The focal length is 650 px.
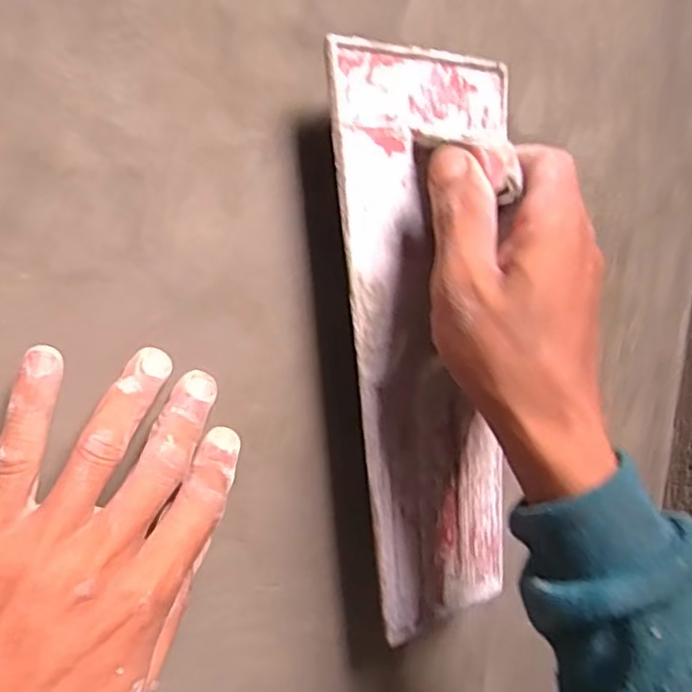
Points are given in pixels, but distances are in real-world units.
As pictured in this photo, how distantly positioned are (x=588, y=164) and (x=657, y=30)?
11.6 centimetres

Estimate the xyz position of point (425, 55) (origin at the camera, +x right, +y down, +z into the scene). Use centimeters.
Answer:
(3.8, -14.0, 31.4)

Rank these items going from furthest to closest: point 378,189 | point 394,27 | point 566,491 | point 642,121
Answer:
point 642,121
point 394,27
point 378,189
point 566,491

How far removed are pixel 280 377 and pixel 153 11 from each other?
0.173 meters

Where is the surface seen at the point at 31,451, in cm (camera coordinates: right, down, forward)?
(-11.8, 4.0, 24.5)

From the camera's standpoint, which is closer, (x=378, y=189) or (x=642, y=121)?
(x=378, y=189)

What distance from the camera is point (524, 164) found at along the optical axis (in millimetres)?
290

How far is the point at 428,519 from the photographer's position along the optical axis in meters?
0.346

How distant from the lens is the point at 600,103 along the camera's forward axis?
42.2 centimetres

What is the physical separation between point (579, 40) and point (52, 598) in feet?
1.362

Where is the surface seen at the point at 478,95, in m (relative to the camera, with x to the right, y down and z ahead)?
(0.069, -0.130, 0.338)

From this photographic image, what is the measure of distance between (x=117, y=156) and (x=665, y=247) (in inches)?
15.11

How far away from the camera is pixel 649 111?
0.448 meters

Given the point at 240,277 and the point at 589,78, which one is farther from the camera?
the point at 589,78

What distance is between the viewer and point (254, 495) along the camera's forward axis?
13.02 inches

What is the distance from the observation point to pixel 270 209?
1.035 ft

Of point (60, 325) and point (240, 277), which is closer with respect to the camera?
point (60, 325)

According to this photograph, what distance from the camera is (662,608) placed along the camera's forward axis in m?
0.228

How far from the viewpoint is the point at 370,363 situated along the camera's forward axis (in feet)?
1.023

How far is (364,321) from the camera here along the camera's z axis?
0.307 m

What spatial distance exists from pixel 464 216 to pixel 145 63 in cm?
15.1

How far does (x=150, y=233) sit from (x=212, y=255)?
0.096 feet

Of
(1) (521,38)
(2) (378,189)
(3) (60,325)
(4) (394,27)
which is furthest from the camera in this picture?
(1) (521,38)
